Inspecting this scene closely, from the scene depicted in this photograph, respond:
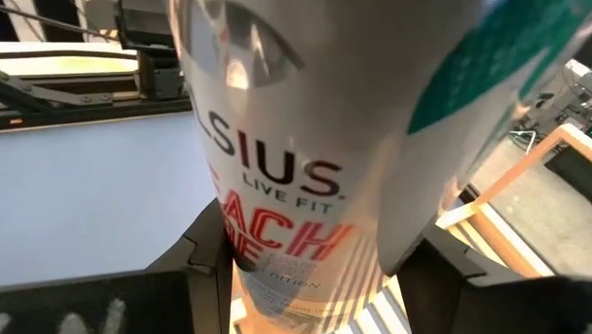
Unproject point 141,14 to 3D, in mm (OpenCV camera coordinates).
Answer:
(-169, -167, 342)

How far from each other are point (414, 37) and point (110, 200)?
1.180 feet

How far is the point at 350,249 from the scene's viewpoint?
6.5 centimetres

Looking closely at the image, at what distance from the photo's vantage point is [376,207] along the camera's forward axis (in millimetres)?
56

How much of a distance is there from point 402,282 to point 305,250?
3.8 centimetres

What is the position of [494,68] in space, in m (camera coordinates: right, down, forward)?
(0.024, -0.012, 0.037)

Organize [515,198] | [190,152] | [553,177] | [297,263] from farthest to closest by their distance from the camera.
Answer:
[553,177], [515,198], [190,152], [297,263]

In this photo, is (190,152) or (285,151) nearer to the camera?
(285,151)

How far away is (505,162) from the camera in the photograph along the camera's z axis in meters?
2.152

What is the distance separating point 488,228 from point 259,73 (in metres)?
0.478

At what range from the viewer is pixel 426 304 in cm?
7.6

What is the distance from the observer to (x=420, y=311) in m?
0.078

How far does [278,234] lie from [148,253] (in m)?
0.276

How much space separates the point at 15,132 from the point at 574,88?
3.077m

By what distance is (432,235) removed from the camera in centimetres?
8.3

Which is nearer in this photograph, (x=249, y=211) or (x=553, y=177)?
(x=249, y=211)

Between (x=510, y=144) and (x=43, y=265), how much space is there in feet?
9.156

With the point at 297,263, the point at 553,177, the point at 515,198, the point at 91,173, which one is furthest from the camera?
the point at 553,177

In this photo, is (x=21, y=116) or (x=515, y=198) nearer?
(x=21, y=116)

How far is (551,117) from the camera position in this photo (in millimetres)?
2442

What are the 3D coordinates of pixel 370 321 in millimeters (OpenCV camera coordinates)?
(73, 150, 302)

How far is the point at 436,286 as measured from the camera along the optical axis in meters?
0.072

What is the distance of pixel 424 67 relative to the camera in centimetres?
3.6
